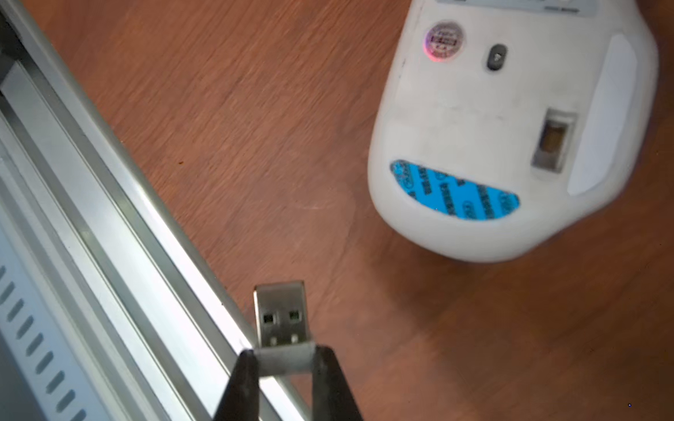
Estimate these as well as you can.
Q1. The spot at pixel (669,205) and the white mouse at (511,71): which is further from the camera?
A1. the spot at pixel (669,205)

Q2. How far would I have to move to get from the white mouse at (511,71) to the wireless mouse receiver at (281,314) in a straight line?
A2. approx. 8.9 cm

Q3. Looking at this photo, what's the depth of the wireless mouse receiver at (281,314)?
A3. approx. 9.8 cm

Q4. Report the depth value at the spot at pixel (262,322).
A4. approx. 9.7 cm

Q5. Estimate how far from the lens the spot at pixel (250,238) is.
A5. approx. 17.2 cm

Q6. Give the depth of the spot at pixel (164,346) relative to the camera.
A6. approx. 19.0 cm

